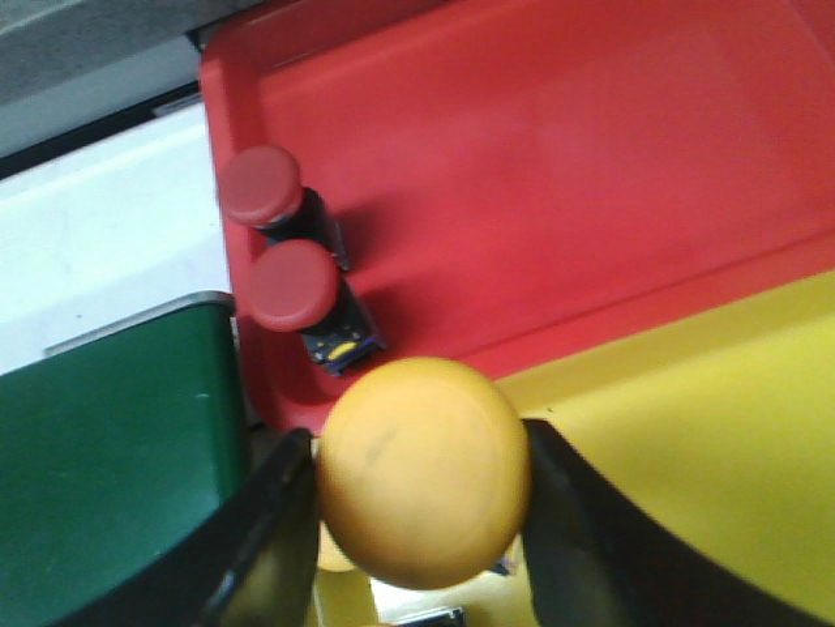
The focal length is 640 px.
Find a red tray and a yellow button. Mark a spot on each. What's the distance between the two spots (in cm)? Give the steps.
Red tray: at (555, 179), depth ≈ 32.3 cm
Yellow button: at (424, 466), depth ≈ 9.9 cm
Offset across the image ≈ 11.0 cm
Depth offset = 32.3 − 9.9 = 22.4 cm
Total distance = √(offset across the image² + depth offset²) = √(11.0² + 22.4²) = 25.0 cm
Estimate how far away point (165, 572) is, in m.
0.072
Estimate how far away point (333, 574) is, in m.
0.260
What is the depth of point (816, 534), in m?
0.246
